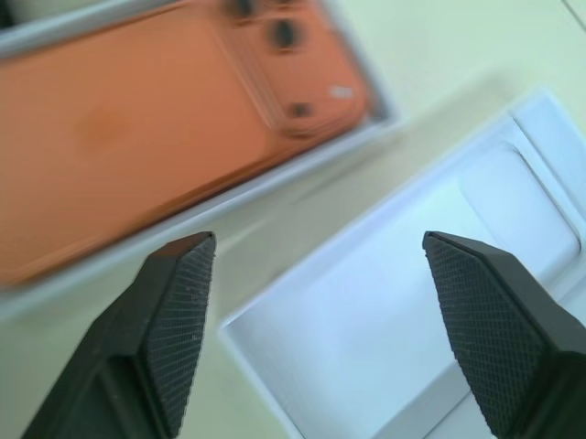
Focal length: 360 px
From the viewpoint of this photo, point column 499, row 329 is 68 millimetres away.
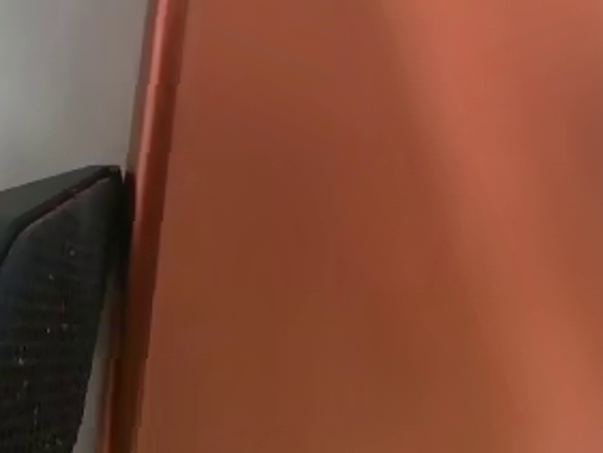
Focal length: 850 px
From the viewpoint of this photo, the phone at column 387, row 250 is 104 millimetres away.
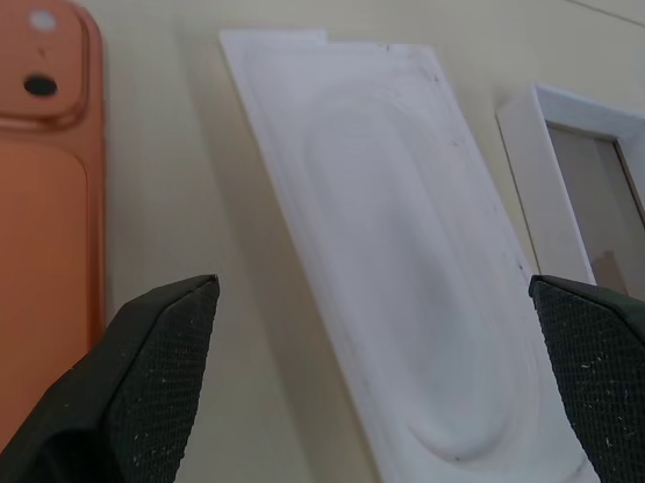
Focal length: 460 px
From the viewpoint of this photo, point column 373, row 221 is 154 millimetres away.
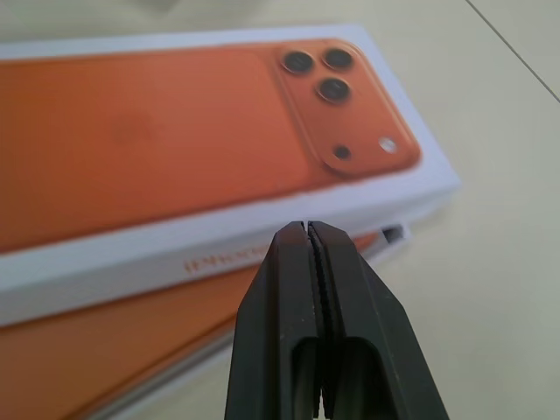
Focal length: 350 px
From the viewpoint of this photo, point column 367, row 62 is 157 millimetres away.
